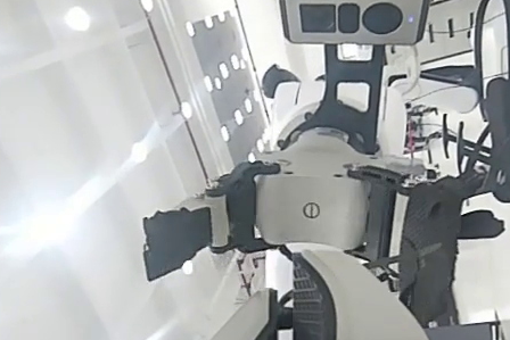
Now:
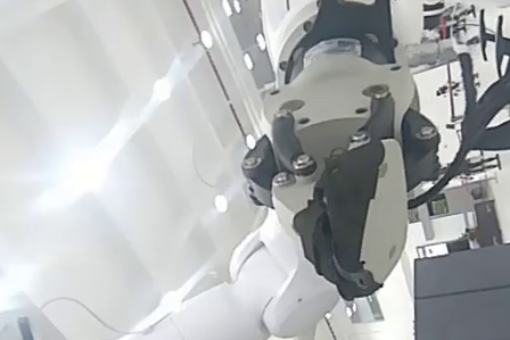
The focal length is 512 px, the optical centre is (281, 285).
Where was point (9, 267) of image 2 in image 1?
out of view
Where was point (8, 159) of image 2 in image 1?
out of view
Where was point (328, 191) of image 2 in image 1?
moved
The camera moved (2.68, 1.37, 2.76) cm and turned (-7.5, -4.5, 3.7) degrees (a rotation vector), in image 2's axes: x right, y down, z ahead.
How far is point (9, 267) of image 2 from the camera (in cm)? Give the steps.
In image 1: out of view, so can't triangulate
Estimated depth ≈ 455.4 cm
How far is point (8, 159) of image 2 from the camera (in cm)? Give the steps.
In image 1: out of view, so can't triangulate
Estimated depth ≈ 455.6 cm
